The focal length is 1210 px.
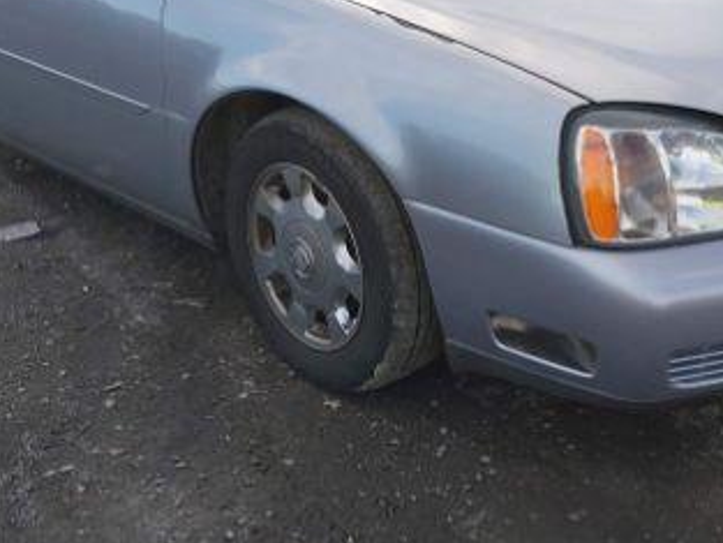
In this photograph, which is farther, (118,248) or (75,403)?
(118,248)

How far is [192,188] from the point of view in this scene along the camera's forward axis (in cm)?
337

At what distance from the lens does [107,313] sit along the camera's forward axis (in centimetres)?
370

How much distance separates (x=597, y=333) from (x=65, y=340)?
5.75ft

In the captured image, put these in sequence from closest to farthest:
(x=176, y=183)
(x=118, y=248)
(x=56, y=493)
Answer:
1. (x=56, y=493)
2. (x=176, y=183)
3. (x=118, y=248)

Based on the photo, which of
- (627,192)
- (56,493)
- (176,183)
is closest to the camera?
(627,192)

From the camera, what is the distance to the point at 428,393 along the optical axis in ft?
10.4

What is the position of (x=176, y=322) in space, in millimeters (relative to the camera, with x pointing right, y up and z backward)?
(-548, -149, -3620)

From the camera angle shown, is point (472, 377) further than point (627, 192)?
Yes

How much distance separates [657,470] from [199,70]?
1.50 m

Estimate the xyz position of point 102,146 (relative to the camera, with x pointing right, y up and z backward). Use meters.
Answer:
(-0.78, 0.38, -3.67)

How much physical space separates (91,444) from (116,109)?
39.6 inches

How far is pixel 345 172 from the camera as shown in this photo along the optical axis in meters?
2.78

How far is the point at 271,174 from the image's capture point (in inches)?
120

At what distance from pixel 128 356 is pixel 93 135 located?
712 mm

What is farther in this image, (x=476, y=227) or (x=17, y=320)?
(x=17, y=320)

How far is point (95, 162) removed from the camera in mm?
3763

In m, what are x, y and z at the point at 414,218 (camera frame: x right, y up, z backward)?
(0.12, 0.12, -2.67)

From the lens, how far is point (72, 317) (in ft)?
12.1

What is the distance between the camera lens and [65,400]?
3.25 meters

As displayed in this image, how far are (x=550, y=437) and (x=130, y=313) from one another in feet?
4.57

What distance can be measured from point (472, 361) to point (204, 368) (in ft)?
3.02

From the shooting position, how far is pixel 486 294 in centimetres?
259
